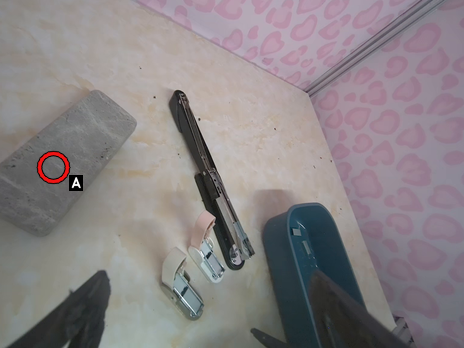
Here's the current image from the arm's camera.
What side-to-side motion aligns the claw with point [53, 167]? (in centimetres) left: 15.0
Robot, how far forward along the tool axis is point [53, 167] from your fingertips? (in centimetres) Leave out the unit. 12.0
